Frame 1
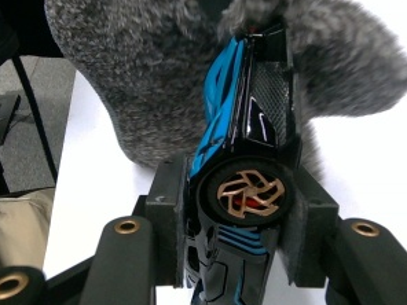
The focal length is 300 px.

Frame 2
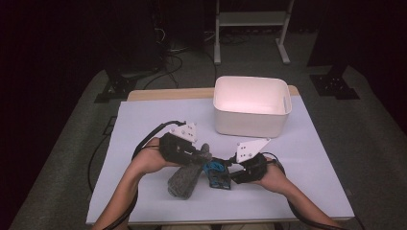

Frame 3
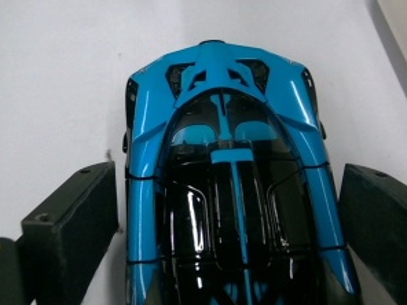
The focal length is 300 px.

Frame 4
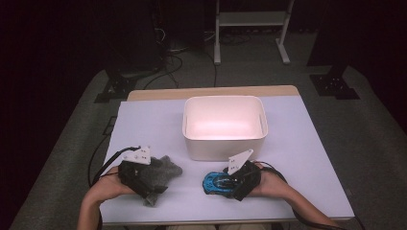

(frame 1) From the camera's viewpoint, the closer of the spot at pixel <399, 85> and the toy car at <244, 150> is the toy car at <244, 150>.
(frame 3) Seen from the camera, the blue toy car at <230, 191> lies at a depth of 72 mm.
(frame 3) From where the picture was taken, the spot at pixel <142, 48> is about 145 mm away.
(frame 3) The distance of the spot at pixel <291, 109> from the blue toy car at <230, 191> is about 33 mm.
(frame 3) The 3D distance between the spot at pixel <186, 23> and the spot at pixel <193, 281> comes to 128 mm.
